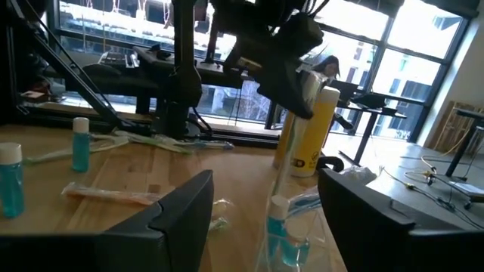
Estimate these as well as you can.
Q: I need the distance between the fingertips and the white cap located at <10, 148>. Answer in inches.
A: 13.3 inches
